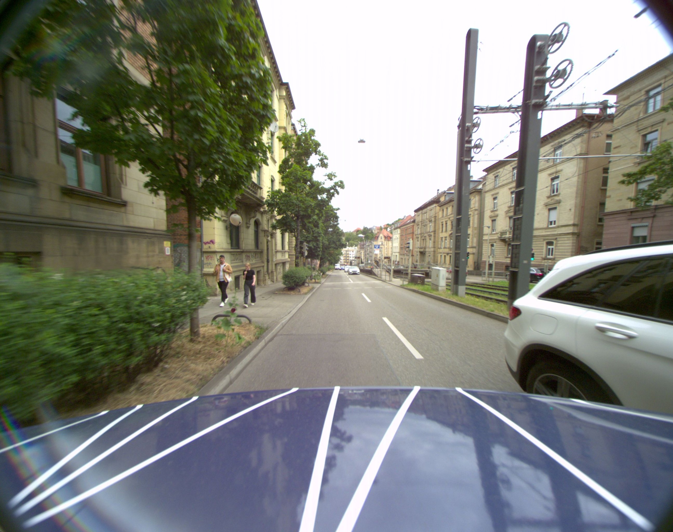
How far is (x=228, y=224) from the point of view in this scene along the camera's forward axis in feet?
37.0

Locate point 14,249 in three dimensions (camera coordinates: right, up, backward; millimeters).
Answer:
(-5136, 305, -3759)

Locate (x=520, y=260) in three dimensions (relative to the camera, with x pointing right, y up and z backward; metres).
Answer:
(4.86, 0.22, -6.29)

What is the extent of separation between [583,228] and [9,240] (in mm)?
35754

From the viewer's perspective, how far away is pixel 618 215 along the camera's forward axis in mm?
19648

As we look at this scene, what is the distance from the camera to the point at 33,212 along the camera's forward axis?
4.05 metres

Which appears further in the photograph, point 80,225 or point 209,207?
point 80,225

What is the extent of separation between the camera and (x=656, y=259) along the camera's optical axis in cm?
1728

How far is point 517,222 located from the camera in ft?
21.0

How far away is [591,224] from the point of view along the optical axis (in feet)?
77.1

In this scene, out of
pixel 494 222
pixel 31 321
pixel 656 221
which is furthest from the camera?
pixel 494 222

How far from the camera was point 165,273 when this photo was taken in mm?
7011

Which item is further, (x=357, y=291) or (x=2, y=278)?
(x=357, y=291)

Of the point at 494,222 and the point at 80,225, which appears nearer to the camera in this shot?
the point at 80,225

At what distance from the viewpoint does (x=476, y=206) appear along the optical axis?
132ft

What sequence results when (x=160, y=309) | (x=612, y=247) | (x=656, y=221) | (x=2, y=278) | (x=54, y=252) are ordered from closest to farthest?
(x=160, y=309) < (x=2, y=278) < (x=54, y=252) < (x=656, y=221) < (x=612, y=247)

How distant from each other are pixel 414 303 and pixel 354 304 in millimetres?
2602

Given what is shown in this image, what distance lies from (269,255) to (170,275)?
438 inches

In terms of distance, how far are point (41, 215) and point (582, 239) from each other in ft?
117

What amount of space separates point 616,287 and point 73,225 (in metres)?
7.83

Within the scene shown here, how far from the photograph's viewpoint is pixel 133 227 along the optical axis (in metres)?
6.06

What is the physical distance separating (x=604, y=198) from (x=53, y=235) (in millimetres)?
37255

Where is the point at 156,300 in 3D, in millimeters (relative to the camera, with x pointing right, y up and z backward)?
(-1953, -344, -2543)
